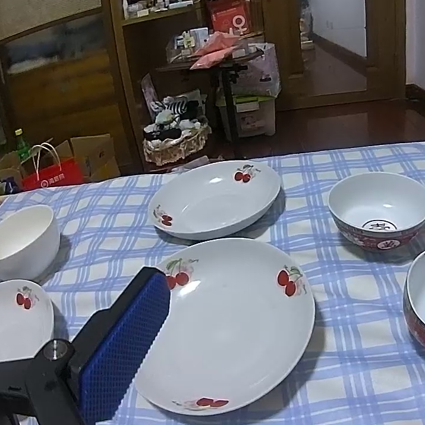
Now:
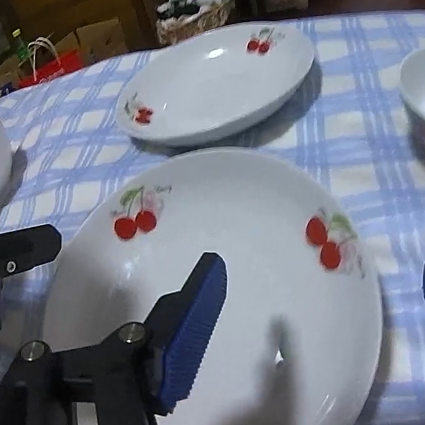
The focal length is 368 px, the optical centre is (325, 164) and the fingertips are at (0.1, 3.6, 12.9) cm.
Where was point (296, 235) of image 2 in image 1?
[272, 280]
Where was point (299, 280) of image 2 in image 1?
[275, 304]
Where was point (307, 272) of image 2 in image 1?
[279, 298]
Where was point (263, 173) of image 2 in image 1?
[252, 249]
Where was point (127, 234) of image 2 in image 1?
[171, 285]
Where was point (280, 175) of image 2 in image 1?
[262, 250]
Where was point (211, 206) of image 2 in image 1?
[223, 269]
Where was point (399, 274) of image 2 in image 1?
[328, 300]
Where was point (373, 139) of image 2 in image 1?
[316, 235]
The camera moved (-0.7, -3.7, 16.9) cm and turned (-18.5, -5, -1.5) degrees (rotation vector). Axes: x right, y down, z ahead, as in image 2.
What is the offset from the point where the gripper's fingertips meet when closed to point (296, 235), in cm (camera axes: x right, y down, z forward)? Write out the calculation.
Match in image 1: (272, 280)
Lens distortion: too large to triangulate
Estimated depth: about 18.4 cm
Right of the camera = (x - centre x) * depth / focal length = (296 - 325) * 18.4 / 368 = -1.4 cm
Down from the camera = (y - centre y) * depth / focal length = (235 - 164) * 18.4 / 368 = 3.5 cm
Offset = (right, down, depth) - fingertips = (-1.4, 3.5, 18.4) - (0.1, 3.6, 12.9) = (-1.5, -0.1, 5.5) cm
Would the fingertips close on that exact spot? no
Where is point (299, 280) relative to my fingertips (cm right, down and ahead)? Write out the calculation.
Match in image 1: (275, 304)
Lens distortion: too large to triangulate
Estimated depth: about 17.4 cm
Right of the camera: about -1.3 cm
Down from the camera: about 5.7 cm
Offset = (right, down, depth) - fingertips = (-1.3, 5.7, 17.4) - (0.1, 3.6, 12.9) = (-1.4, 2.1, 4.5) cm
Would the fingertips close on that exact spot? no
